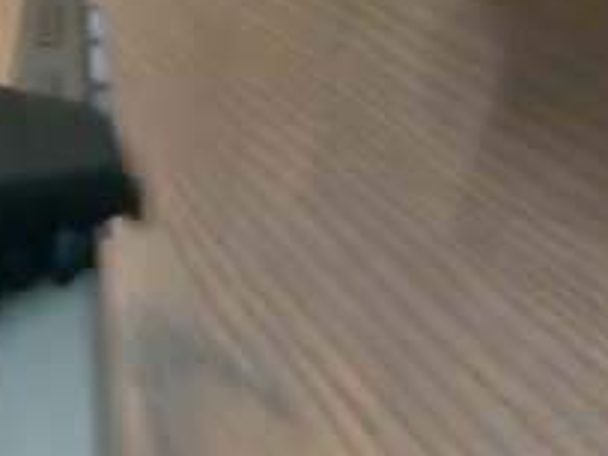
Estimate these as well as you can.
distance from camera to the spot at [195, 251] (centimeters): 29.4
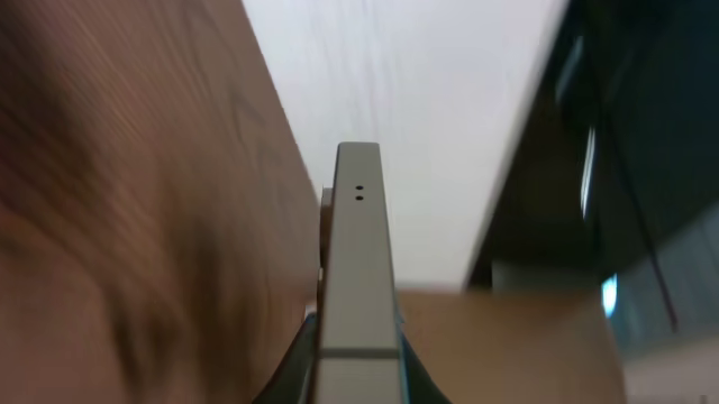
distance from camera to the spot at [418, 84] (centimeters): 52.1
